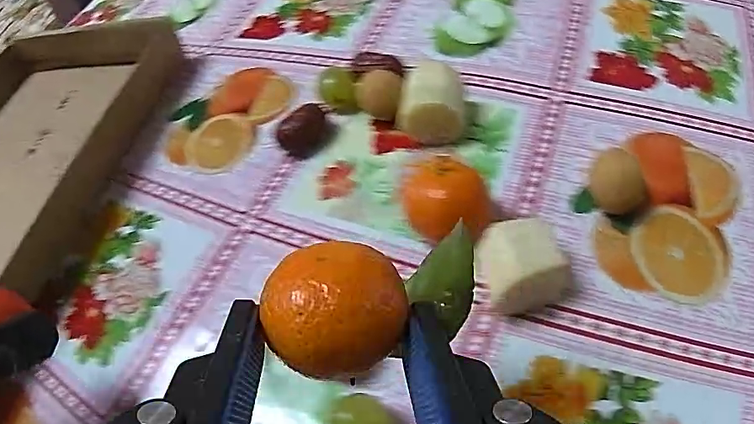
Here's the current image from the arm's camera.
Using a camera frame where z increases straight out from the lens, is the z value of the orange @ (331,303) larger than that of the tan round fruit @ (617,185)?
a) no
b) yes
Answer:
a) no
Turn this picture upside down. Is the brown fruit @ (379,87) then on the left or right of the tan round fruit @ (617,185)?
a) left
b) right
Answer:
b) right
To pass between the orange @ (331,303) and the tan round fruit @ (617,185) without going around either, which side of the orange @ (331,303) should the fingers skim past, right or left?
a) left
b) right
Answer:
b) right
